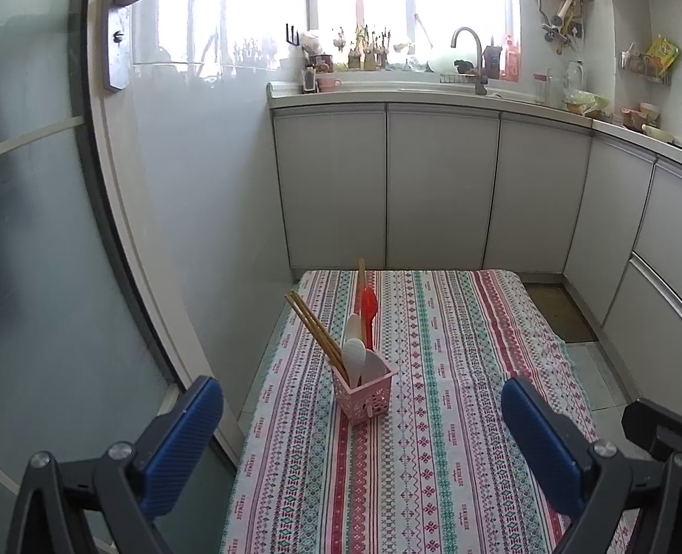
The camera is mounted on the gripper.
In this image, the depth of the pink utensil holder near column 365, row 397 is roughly 448 millimeters.
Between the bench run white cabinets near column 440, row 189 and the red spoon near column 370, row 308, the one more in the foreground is the red spoon.
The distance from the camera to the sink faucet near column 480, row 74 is 1226 millimeters.
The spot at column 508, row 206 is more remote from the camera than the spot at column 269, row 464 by 738 millimeters.
